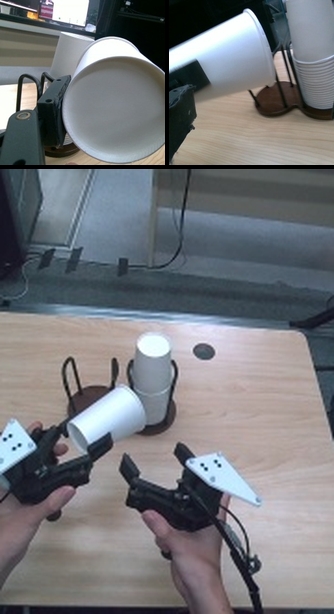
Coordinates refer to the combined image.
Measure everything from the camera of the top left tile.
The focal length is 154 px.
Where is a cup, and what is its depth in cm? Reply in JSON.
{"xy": [119, 106], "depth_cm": 8.1}
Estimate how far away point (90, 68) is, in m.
0.08
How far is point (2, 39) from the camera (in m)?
1.31
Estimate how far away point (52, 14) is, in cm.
186.6
